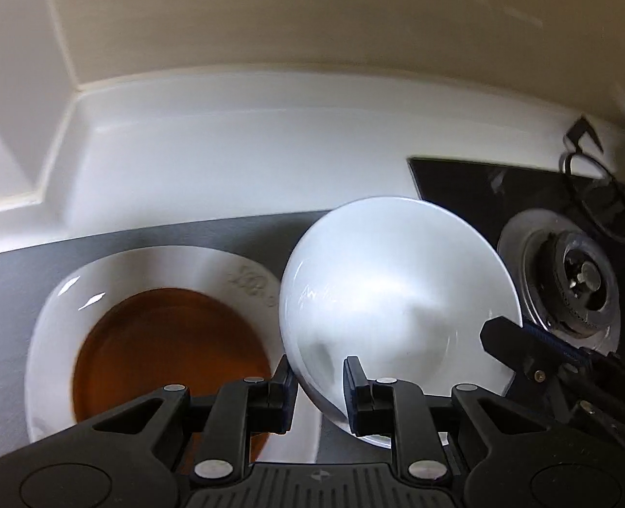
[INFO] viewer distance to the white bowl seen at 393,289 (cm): 18
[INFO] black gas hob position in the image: 471,186
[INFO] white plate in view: 1
